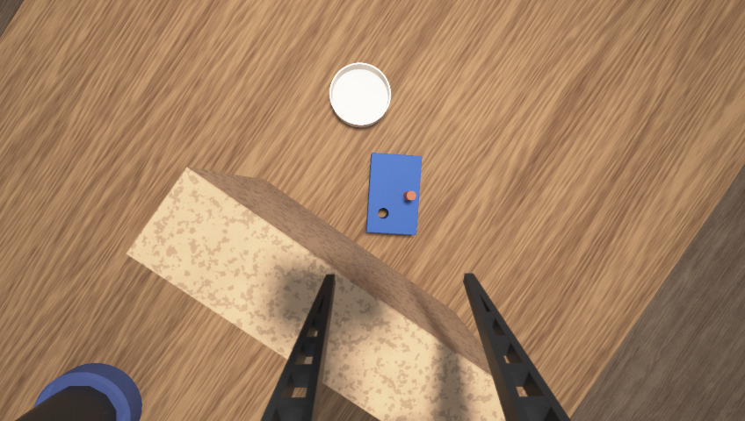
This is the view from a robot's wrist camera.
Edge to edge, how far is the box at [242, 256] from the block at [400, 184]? about 1.7 cm
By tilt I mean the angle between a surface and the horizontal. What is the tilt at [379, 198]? about 0°
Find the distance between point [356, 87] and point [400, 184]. about 10.7 cm
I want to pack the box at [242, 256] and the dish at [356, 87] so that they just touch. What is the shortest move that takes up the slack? about 9.2 cm
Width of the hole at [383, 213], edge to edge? about 1.1 cm
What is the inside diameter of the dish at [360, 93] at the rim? about 5.6 cm
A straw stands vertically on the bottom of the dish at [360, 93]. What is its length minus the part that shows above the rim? about 1.2 cm
